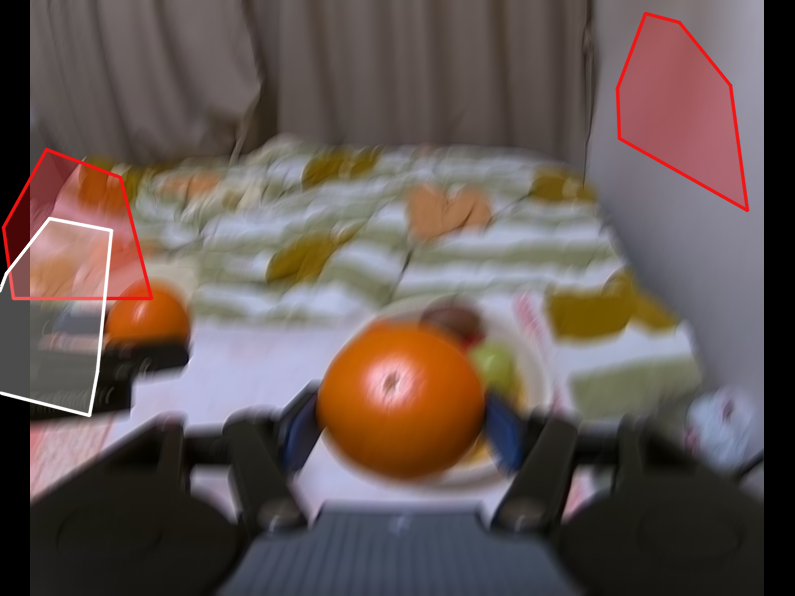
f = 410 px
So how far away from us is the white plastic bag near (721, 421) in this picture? 57.7 cm.
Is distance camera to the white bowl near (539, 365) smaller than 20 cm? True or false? False.
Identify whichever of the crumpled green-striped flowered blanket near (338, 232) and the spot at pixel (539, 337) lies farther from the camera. The crumpled green-striped flowered blanket near (338, 232).
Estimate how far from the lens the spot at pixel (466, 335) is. 39.6 cm.
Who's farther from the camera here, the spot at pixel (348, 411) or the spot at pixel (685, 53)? The spot at pixel (685, 53).
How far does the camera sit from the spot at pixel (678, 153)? 74.4 cm.
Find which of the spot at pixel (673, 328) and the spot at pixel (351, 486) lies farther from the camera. The spot at pixel (673, 328).
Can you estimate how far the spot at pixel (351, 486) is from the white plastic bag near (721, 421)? 70.1 cm.
